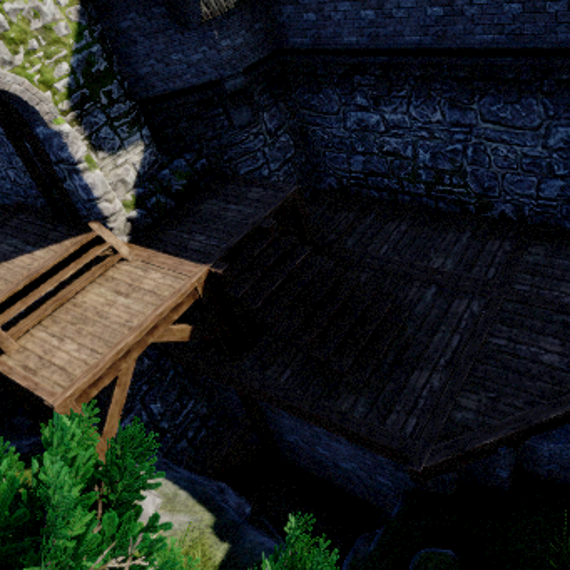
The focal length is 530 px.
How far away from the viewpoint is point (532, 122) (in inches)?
392

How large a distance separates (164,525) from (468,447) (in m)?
6.17

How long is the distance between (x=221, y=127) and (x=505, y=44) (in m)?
6.71

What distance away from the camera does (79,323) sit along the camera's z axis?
10131mm

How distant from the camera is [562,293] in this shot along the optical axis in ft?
32.7

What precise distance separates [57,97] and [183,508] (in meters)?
7.49

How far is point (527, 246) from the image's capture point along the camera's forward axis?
36.6ft

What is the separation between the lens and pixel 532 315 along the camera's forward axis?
9859 mm

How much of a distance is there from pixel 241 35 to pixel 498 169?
254 inches

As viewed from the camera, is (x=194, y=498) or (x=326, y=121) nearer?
(x=194, y=498)

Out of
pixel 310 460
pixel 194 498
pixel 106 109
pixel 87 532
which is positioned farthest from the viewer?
pixel 310 460

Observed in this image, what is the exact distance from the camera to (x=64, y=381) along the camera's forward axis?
9.10 m

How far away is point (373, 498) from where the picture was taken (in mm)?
12095

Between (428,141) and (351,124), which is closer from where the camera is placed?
(428,141)

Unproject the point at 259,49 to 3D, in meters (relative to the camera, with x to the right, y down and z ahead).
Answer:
(-0.57, -5.44, 11.76)

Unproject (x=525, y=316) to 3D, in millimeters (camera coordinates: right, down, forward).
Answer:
(4602, 585, 9883)

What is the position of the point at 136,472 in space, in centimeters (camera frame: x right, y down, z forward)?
(-80, 101, 343)

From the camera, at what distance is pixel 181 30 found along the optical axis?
10.6 metres

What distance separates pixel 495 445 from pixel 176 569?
5.12m

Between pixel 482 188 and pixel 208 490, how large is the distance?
27.2 feet

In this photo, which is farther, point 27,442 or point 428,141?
point 428,141

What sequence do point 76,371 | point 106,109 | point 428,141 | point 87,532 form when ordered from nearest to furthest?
point 87,532 → point 76,371 → point 106,109 → point 428,141

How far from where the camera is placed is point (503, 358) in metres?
9.38
